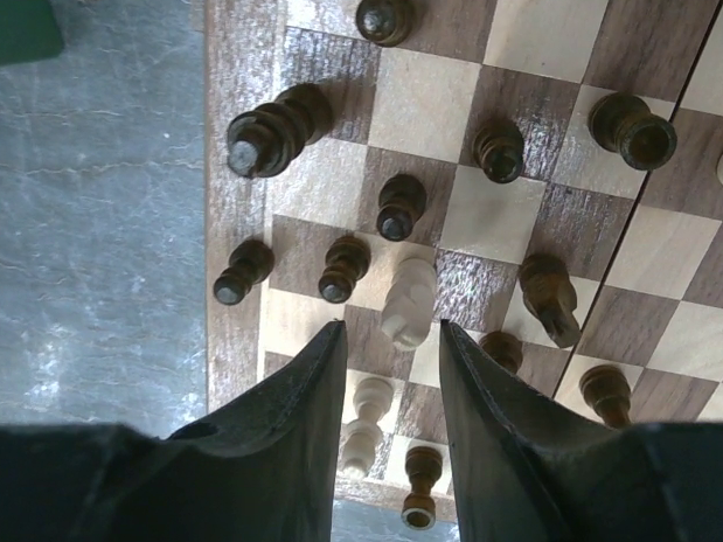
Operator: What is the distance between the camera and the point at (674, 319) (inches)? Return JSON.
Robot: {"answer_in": 6.8}
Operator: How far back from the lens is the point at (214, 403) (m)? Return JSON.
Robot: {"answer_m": 0.231}
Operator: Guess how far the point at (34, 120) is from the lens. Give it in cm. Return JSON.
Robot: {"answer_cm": 20.8}
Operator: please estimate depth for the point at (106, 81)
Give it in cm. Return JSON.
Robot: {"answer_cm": 19.5}
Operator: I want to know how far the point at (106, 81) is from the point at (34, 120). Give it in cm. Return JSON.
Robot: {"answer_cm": 3.8}
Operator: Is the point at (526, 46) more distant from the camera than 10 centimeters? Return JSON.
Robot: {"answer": true}
